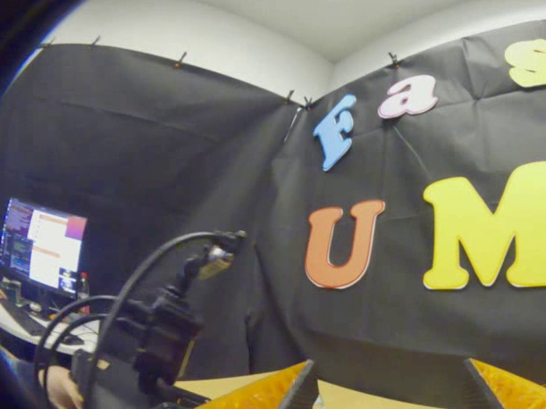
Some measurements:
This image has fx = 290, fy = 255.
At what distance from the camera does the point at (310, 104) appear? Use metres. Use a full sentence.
The range from the camera to the point at (310, 104) is 1.487 metres.
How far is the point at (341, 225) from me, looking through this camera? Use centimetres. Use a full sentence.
The distance from the camera to the point at (341, 225) is 88.0 centimetres.
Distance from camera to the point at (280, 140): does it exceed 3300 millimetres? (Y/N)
N
